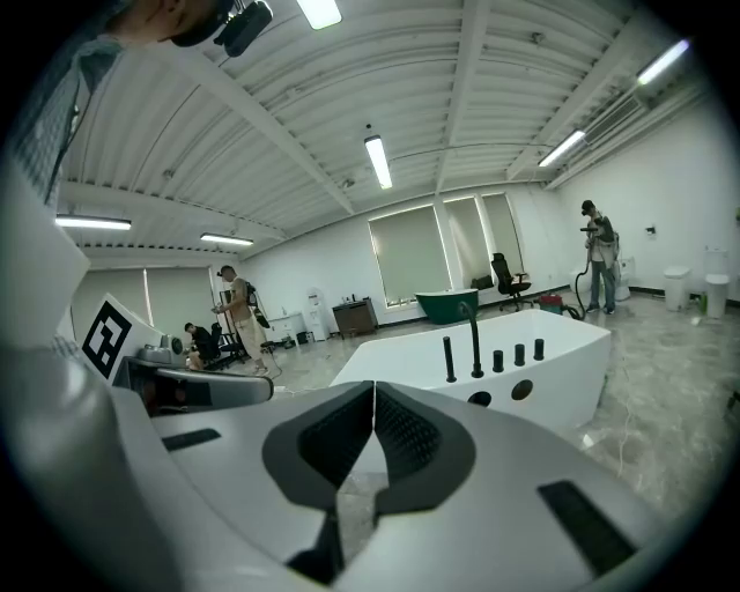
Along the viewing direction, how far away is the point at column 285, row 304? 486.7 cm
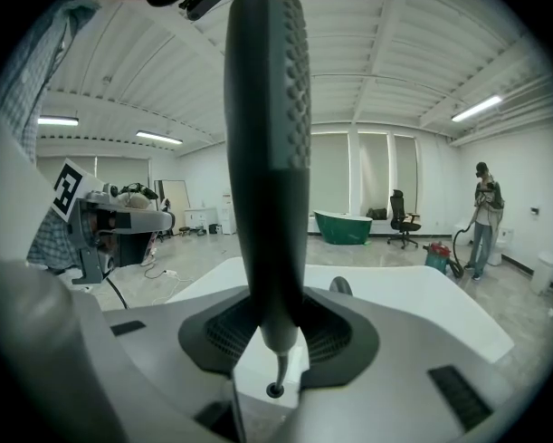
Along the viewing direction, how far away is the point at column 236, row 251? 282.3 cm
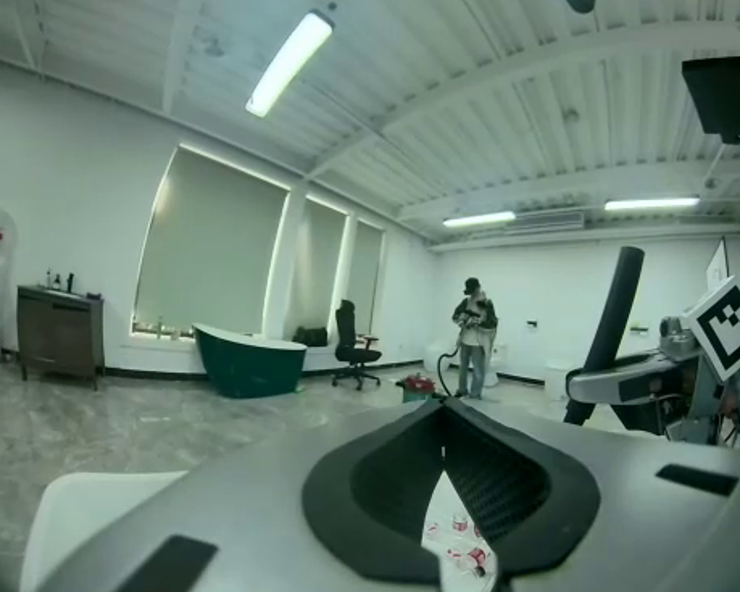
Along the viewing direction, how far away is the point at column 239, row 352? 258.7 cm
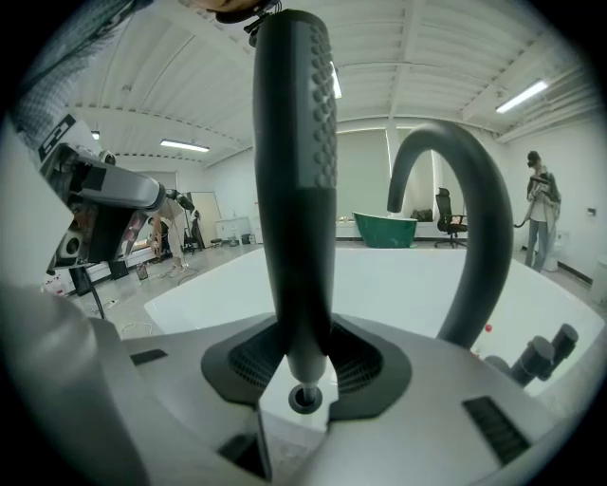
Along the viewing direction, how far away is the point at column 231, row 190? 435.5 cm
